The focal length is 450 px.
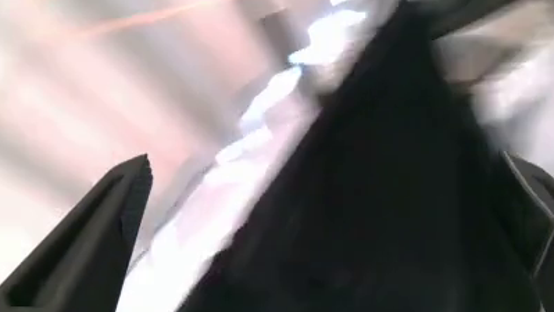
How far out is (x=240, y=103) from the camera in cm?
181.3

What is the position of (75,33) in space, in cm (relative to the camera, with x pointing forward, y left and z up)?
(127.4, 55.9, 33.9)

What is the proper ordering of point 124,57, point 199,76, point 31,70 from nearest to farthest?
point 31,70
point 124,57
point 199,76

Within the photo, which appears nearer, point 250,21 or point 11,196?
point 11,196

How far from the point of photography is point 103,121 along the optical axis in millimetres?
1433

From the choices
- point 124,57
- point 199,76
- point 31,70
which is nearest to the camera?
point 31,70

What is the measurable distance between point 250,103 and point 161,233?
2.059 feet

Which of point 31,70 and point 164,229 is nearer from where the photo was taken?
point 31,70

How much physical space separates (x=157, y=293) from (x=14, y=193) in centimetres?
56.0

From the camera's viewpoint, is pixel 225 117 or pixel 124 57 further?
pixel 225 117

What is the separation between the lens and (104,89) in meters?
1.396

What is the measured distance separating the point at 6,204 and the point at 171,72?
2.041 ft

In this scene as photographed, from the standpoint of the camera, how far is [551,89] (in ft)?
4.253

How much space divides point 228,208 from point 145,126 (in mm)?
406

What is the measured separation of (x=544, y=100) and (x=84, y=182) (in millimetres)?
1420

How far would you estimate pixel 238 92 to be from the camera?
1781mm

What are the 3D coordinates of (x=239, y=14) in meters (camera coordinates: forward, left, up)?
(1.669, 0.135, 0.514)

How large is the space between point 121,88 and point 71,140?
0.224 meters

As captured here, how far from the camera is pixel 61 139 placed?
135.2cm

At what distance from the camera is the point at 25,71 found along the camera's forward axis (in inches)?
48.08

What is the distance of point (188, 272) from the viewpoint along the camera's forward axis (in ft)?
5.005

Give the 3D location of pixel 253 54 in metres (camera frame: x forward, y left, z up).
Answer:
(1.785, 0.090, 0.394)

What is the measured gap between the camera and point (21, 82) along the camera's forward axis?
4.007 ft
